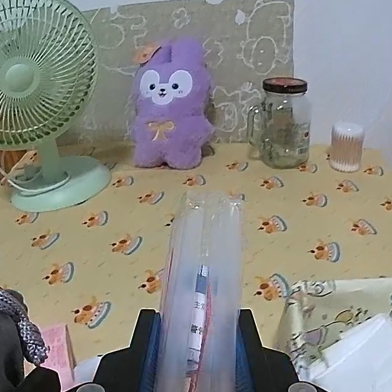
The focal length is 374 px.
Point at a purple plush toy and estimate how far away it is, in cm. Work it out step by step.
Pixel: (170, 110)
Opposite edges: (133, 103), (206, 103)
Span in pixels = 206 - 133 = 73 px
Physical span ~ 12.4 cm
Depth = focal length * physical span / span in pixels = 374 * 12.4 / 73 = 63.5 cm
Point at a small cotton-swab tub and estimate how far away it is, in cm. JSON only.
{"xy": [345, 138], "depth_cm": 55.8}
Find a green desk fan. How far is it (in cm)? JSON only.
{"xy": [21, 94], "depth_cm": 40.4}
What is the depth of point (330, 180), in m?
0.561
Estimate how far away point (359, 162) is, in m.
0.583
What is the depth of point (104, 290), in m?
0.383
